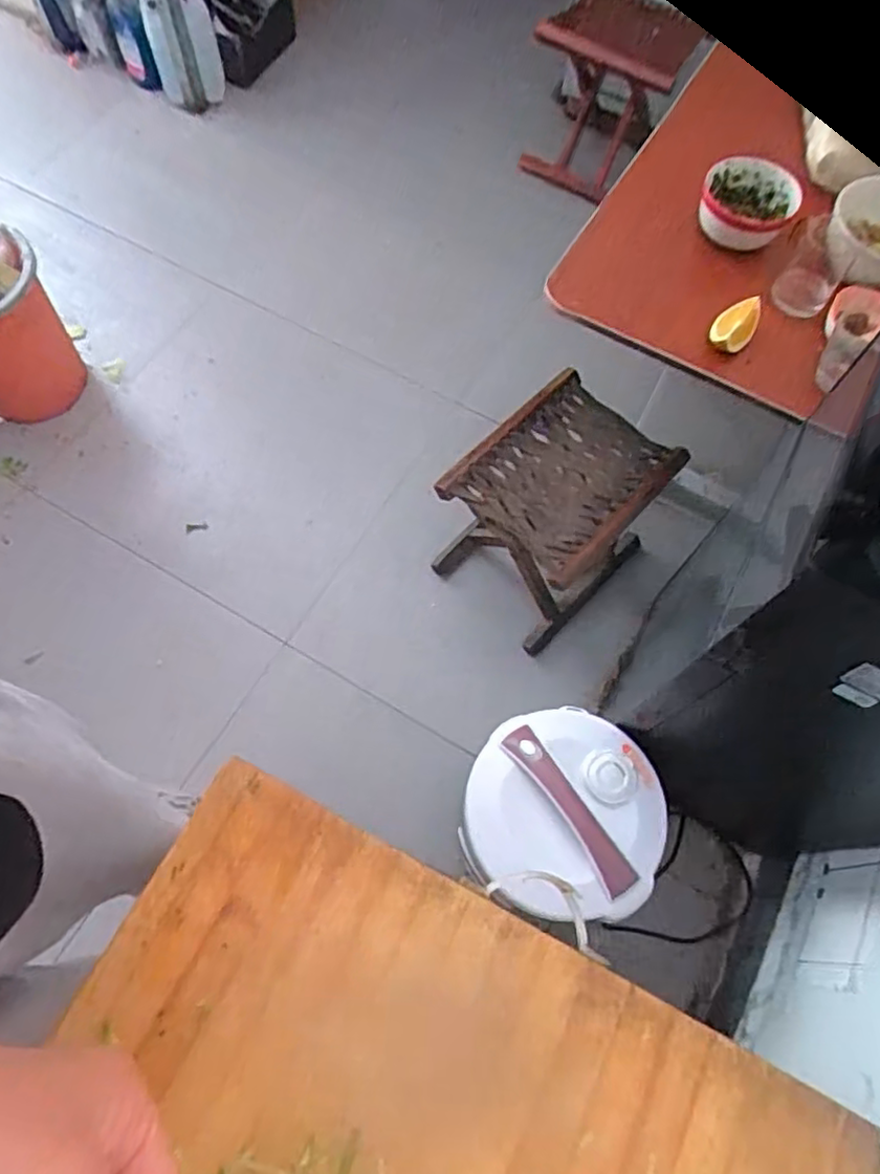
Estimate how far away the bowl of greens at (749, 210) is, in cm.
99.2
